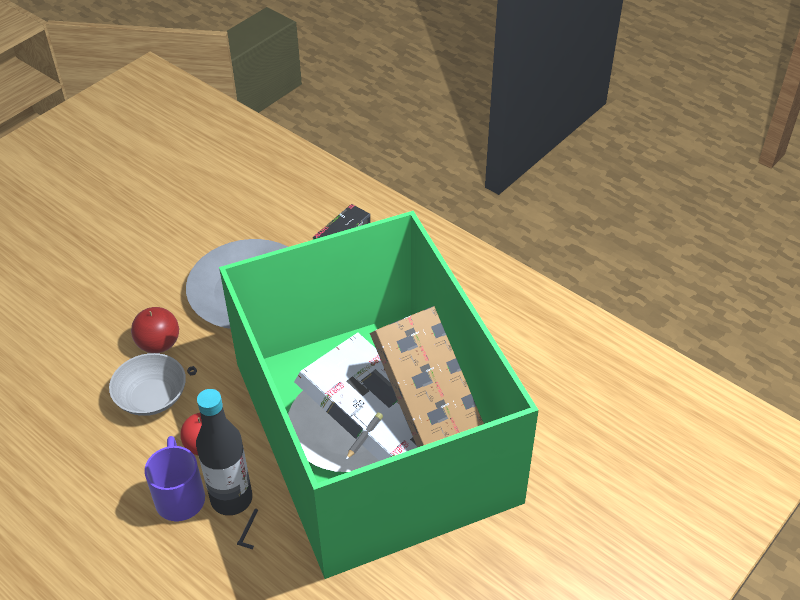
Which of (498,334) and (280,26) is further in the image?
(280,26)

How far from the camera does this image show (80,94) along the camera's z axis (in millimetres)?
2167

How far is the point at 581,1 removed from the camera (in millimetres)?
2925

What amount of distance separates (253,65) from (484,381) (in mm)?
2010

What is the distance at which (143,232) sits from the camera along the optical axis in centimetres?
189.7

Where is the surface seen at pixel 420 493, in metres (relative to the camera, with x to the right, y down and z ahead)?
(0.026, 0.249, 1.386)

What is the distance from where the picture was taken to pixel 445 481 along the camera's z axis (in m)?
1.390

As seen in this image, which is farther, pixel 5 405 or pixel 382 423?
pixel 5 405

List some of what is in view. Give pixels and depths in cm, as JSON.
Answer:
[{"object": "mug", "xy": [174, 473], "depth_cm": 153.6}, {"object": "bowl", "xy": [147, 384], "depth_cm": 166.3}]

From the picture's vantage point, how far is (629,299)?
284.2 cm

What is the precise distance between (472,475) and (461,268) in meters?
0.510

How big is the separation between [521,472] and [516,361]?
0.277 m

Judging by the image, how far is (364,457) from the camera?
5.114 feet

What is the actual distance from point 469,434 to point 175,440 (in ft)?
1.495

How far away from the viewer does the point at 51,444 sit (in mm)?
1594

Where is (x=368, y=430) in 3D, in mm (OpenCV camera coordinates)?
(-43, 180, 1486)

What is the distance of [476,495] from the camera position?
4.752 ft

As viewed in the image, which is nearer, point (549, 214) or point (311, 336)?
point (311, 336)
